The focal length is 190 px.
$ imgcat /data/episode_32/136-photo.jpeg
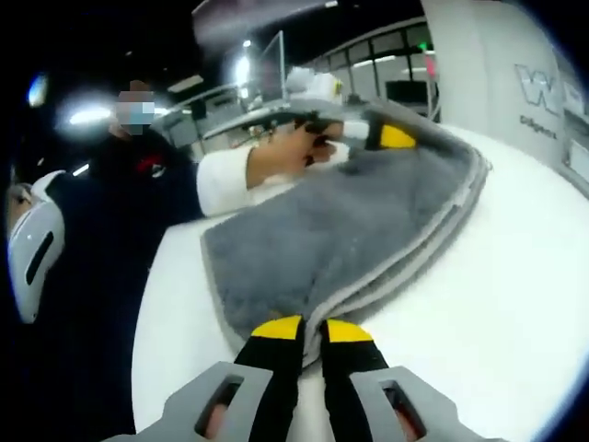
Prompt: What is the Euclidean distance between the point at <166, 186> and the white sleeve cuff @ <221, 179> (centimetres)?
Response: Approximately 12.2 centimetres.

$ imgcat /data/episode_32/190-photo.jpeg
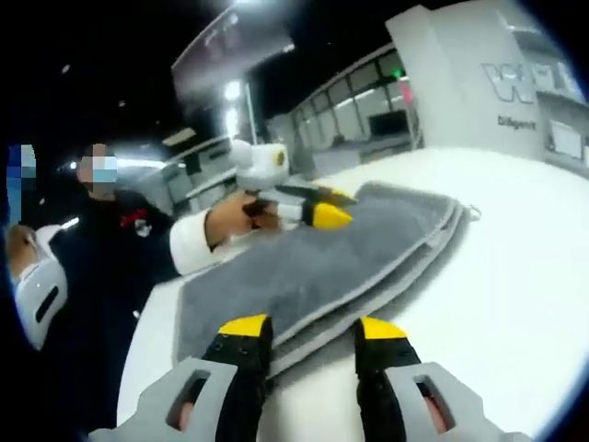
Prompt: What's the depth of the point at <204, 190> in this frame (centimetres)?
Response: 50.9 centimetres from the camera.

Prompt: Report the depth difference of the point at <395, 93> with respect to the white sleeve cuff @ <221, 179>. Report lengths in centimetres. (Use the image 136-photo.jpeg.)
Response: Just about 215.7 centimetres.

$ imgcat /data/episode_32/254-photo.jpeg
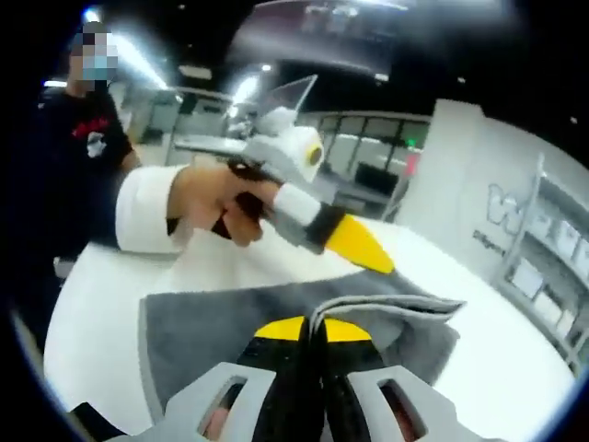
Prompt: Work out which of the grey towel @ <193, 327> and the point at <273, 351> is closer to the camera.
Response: The point at <273, 351>.

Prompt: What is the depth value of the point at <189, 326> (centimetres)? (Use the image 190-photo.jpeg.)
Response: 15.0 centimetres.

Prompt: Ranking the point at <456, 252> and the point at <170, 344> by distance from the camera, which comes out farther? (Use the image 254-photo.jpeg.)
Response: My answer is the point at <456, 252>.

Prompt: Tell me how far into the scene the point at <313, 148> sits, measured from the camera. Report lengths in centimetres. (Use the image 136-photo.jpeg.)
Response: The camera is 27.8 centimetres from the point at <313, 148>.

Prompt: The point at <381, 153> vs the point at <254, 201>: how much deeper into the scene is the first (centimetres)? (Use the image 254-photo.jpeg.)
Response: It's 328.0 centimetres farther away.

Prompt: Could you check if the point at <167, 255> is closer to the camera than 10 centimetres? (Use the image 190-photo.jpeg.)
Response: no

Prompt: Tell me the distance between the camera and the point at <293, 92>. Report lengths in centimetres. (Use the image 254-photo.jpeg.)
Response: Somewhere near 44.7 centimetres.

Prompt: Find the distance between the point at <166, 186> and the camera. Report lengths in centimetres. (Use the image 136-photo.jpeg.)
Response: 27.0 centimetres.

